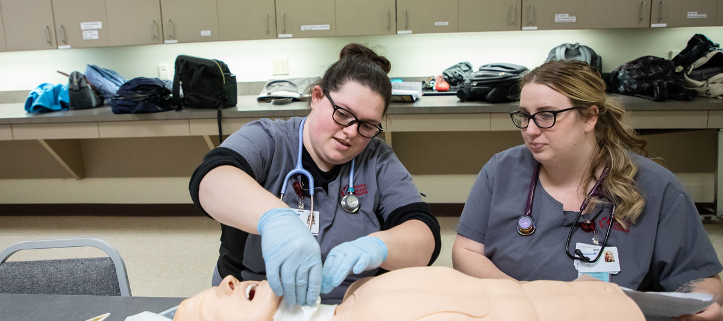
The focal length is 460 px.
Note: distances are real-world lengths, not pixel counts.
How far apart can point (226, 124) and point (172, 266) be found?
870 mm

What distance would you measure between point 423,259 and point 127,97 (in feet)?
7.80

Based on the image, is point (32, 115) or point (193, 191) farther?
point (32, 115)

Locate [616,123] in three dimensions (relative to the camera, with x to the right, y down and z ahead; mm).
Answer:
(686, -99, 1233)

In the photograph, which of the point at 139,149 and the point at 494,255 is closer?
the point at 494,255

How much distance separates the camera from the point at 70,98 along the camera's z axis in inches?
122

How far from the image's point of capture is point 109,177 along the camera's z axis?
353 centimetres

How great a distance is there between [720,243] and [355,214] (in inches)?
99.6

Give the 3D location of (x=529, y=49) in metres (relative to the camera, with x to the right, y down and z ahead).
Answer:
(1.26, -0.83, 3.43)

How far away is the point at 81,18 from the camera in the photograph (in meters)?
3.32

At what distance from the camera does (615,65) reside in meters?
3.40

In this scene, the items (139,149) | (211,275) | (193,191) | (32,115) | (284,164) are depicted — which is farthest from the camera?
(139,149)

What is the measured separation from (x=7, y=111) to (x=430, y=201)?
3064 millimetres

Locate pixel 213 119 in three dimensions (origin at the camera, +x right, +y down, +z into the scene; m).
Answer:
(-0.89, -0.25, 2.76)

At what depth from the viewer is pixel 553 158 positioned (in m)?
1.20

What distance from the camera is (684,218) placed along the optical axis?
112 centimetres

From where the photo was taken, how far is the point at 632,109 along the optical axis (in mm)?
2541

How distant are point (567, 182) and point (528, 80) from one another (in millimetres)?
300

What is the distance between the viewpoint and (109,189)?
3537 mm

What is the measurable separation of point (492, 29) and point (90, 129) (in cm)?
267

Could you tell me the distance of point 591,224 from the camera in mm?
1171

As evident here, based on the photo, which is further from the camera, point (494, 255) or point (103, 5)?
point (103, 5)

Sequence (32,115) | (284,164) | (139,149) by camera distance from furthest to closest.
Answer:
(139,149), (32,115), (284,164)
